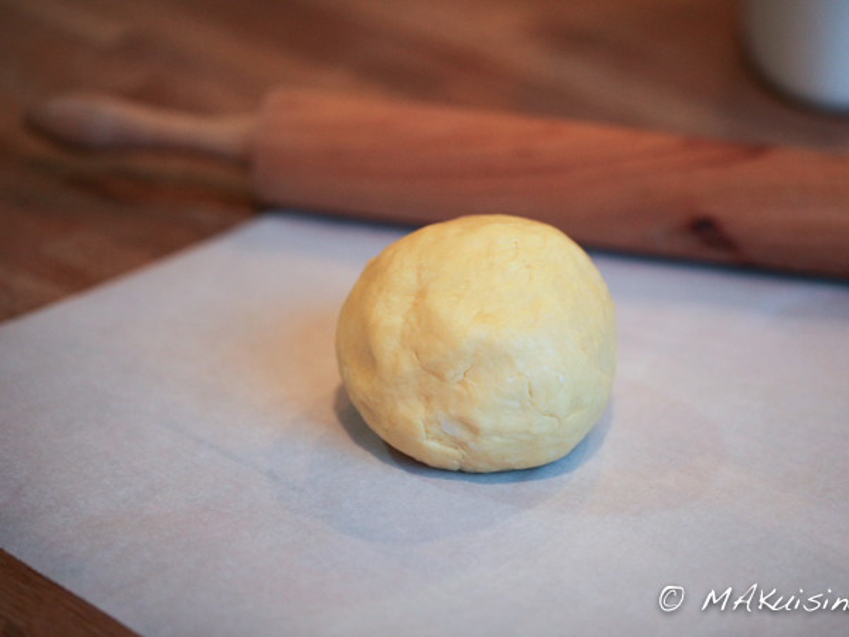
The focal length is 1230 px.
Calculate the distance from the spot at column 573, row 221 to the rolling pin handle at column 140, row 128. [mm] Just about 203 millimeters.
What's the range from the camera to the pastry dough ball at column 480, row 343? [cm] I'd say 39.2 centimeters.
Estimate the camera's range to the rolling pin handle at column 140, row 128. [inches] It's about 22.1 inches away.
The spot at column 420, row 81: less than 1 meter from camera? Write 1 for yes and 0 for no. 1
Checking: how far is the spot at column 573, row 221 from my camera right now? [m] That's 0.520 meters.
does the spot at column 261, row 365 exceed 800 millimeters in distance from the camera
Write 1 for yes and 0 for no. 0
